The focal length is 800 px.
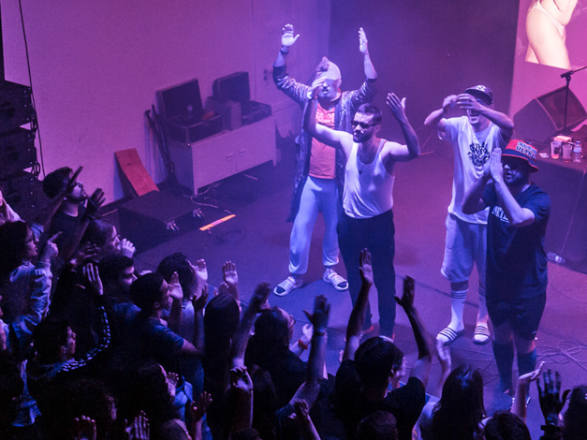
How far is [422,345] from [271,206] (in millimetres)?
4302

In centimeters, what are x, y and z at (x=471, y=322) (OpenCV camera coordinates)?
(129, 74, 580)

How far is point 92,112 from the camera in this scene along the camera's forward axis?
24.0ft

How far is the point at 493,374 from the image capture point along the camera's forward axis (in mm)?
5129

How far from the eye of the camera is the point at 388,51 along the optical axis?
8.98 m

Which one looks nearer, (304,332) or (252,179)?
(304,332)

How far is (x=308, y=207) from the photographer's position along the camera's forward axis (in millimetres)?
5938

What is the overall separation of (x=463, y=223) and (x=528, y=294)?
3.29ft

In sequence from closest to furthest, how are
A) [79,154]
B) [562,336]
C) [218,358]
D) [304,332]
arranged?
[218,358], [304,332], [562,336], [79,154]

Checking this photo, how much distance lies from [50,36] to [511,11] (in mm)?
4621

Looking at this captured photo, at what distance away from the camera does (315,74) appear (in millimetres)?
9564

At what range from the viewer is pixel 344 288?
6.17 m

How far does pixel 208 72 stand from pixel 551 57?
355cm

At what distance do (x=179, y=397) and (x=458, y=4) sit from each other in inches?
250

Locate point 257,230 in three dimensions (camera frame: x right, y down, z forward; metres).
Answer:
(-0.32, 0.09, 7.25)

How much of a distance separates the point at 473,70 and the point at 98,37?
155 inches

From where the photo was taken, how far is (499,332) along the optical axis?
15.0 feet

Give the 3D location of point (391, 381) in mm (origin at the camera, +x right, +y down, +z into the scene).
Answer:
(412, 671, 3376)

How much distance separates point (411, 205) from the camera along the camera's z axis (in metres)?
7.70

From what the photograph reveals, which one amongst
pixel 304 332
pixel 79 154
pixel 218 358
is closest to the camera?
pixel 218 358

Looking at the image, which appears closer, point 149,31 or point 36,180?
point 36,180

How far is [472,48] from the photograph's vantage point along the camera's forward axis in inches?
333

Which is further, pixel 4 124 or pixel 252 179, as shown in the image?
pixel 252 179
